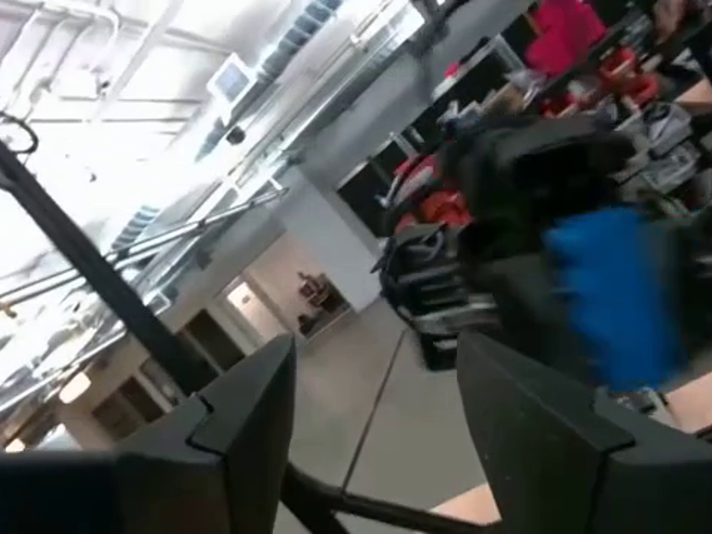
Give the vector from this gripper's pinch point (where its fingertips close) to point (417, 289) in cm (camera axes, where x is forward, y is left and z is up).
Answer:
(16.0, -3.0, 0.6)

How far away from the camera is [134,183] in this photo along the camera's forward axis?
4.085 meters

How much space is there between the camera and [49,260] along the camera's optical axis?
367.8cm

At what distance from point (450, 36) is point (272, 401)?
5473mm

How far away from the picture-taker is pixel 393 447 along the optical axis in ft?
10.476

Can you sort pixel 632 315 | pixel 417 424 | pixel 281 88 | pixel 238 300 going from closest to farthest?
pixel 632 315
pixel 417 424
pixel 281 88
pixel 238 300

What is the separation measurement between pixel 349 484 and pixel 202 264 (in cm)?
337.8

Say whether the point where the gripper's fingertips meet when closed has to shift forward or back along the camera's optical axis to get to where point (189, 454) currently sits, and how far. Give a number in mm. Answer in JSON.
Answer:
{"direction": "back", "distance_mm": 55}

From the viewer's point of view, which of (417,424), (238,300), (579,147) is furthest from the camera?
(238,300)

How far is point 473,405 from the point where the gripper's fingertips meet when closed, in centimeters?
2.5

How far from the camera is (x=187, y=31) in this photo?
3396 millimetres

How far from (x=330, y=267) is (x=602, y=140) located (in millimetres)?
5358

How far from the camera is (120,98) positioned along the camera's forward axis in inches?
131.05

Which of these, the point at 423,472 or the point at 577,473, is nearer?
the point at 577,473

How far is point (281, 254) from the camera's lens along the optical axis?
564.7 cm

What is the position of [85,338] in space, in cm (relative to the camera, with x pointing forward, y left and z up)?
(491.9, 290.1, -77.1)

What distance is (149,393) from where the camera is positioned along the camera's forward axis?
196.04 inches

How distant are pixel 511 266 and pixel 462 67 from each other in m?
4.589

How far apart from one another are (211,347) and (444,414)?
125.77 inches

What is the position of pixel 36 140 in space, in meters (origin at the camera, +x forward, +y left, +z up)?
(2.437, 1.709, 0.678)

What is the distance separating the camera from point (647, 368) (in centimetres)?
17.2

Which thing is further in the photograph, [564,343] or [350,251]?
[350,251]

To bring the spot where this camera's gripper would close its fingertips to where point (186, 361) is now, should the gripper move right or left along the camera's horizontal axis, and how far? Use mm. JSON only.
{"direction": "left", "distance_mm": 238}

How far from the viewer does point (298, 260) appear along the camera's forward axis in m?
5.640

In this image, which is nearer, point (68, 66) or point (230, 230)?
point (68, 66)

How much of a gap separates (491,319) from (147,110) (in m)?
3.992

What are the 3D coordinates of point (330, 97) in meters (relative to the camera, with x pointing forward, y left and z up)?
(5.072, 0.284, 1.804)
